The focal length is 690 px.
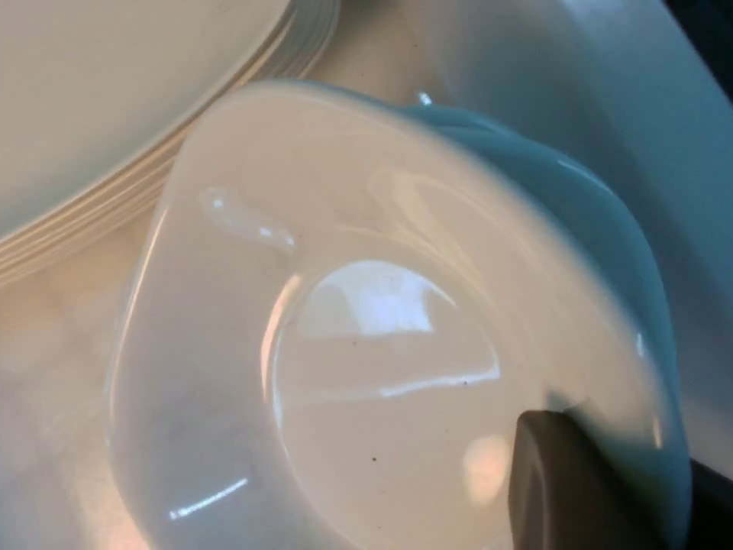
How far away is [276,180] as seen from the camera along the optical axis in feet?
0.449

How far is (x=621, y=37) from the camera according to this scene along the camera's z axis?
0.266 meters

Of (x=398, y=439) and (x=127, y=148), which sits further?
(x=127, y=148)

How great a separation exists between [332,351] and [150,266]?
46 mm

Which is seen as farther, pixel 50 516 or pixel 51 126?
pixel 50 516

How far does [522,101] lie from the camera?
27.3cm

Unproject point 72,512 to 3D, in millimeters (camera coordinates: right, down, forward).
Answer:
(-139, 113, 320)

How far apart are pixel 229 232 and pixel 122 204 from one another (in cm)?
12.7

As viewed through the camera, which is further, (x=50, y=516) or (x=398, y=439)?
(x=50, y=516)

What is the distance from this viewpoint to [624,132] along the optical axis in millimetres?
268

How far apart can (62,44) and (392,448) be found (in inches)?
7.56

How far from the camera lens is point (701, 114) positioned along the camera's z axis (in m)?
0.262

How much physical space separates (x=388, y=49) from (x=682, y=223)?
131 mm

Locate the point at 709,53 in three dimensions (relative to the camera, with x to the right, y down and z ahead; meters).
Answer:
(0.118, -0.077, 0.248)

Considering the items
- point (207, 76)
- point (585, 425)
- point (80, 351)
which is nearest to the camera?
point (585, 425)

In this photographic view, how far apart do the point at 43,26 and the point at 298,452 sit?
0.611 feet

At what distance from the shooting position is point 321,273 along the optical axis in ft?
0.489

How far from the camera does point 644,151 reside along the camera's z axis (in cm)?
26.7

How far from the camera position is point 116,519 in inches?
12.39

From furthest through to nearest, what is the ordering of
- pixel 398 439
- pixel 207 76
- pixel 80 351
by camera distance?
pixel 80 351
pixel 207 76
pixel 398 439

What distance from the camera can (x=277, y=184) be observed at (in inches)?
5.41

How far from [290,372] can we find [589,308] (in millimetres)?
79

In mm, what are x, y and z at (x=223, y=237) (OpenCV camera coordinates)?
(-32, -8, 152)
